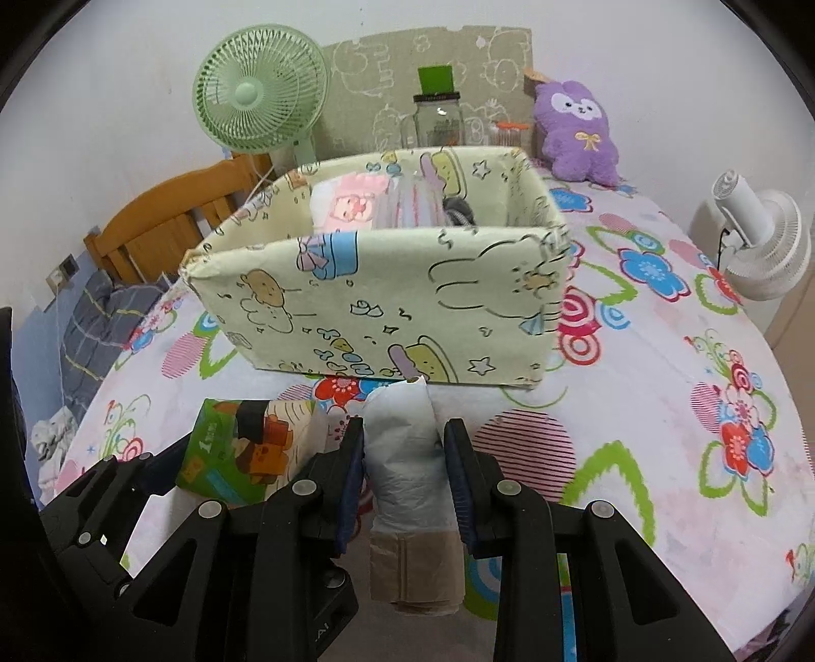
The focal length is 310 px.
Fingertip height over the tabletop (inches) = 1.2
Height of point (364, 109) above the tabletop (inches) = 4.8
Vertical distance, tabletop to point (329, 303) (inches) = 2.6
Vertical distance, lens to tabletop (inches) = 5.9
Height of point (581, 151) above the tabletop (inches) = 2.1
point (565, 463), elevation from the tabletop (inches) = 0.0
